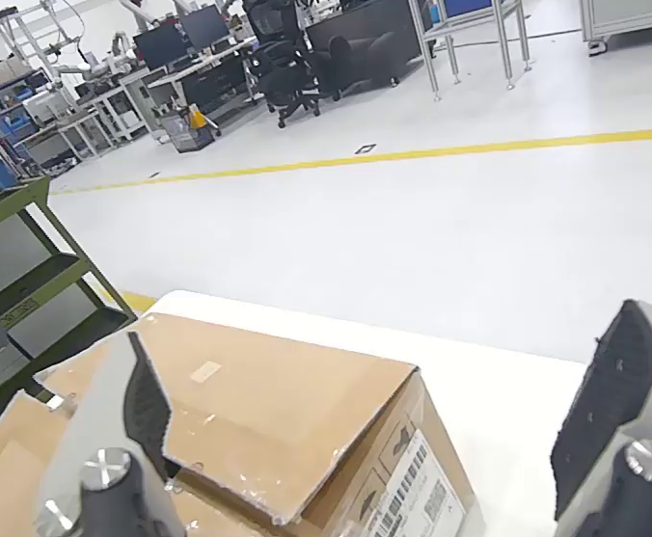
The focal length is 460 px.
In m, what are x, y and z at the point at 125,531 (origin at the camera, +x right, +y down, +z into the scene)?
(-0.031, 0.040, 0.069)

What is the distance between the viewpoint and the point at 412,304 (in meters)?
1.571

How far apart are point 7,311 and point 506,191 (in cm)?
191.3

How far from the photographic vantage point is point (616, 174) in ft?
5.529

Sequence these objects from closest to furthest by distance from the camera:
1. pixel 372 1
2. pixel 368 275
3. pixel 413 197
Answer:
pixel 368 275, pixel 413 197, pixel 372 1

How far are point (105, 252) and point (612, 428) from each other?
143.87 inches

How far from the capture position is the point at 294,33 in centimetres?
392.2

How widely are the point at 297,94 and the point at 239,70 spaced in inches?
48.78

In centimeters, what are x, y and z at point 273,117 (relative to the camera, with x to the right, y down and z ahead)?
(-52.3, -142.3, 458.4)

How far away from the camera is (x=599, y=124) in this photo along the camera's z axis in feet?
6.675

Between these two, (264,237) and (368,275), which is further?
(264,237)

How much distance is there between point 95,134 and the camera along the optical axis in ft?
20.324

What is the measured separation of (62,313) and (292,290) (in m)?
0.975

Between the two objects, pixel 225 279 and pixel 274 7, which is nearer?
pixel 225 279

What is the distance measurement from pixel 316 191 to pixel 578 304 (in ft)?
5.756

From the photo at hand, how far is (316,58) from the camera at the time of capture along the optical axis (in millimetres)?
3928

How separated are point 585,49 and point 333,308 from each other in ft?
8.304

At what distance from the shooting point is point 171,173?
173.84 inches

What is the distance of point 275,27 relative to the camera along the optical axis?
396.7 centimetres

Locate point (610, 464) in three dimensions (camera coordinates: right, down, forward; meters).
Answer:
(0.046, 0.032, 0.067)

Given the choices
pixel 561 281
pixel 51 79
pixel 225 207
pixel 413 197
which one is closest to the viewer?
pixel 561 281

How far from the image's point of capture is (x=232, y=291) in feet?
7.134

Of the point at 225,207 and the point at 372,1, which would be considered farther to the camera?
the point at 372,1
